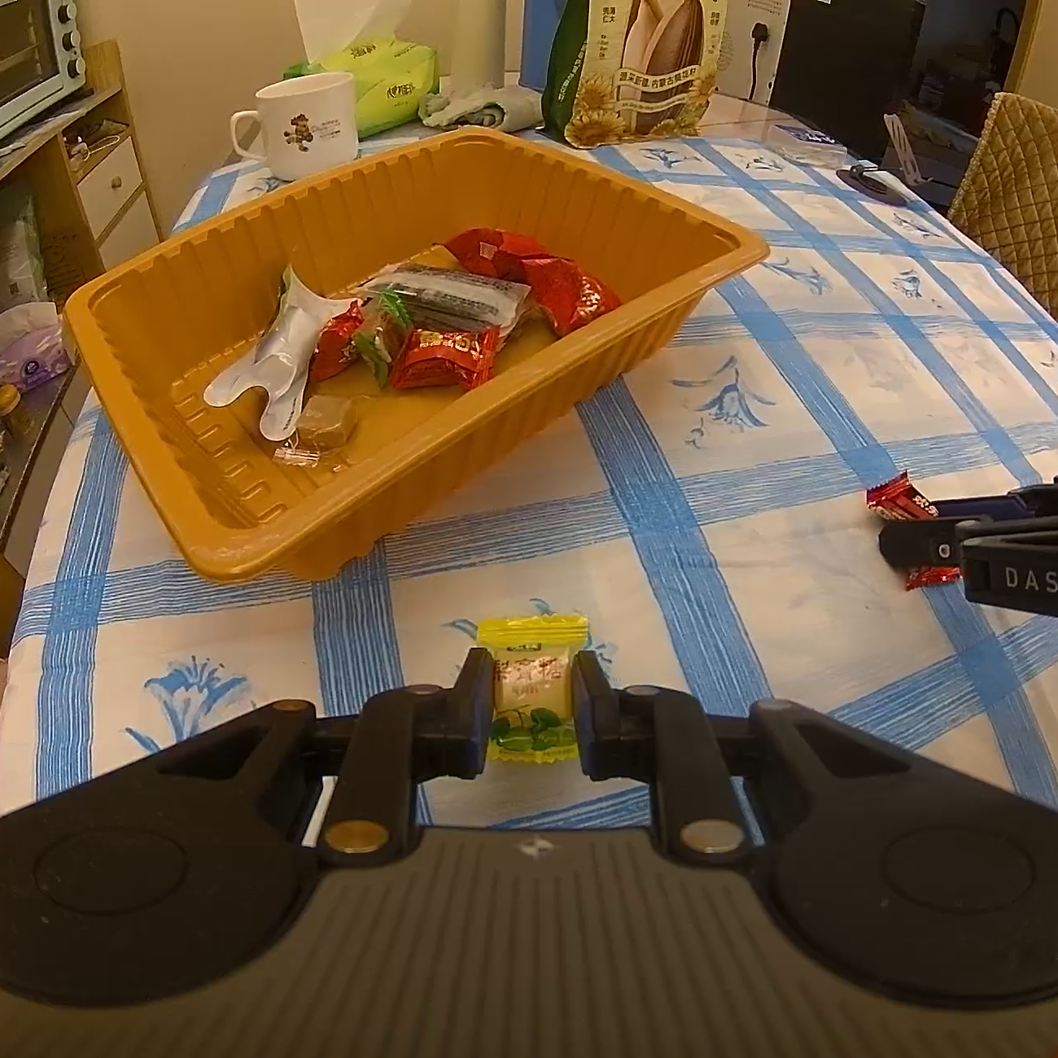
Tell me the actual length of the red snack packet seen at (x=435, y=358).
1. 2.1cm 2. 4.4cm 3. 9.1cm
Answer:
2
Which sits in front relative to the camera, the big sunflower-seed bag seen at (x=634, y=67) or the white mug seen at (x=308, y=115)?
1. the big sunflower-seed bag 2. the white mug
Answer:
2
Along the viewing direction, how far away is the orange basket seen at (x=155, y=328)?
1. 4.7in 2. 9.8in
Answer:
2
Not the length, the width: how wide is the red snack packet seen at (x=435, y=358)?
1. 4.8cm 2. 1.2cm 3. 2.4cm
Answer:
3
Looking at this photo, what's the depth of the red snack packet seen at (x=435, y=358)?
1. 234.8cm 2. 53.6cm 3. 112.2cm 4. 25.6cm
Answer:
4
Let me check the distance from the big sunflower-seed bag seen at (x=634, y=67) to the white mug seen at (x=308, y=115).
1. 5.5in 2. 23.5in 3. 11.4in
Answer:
3
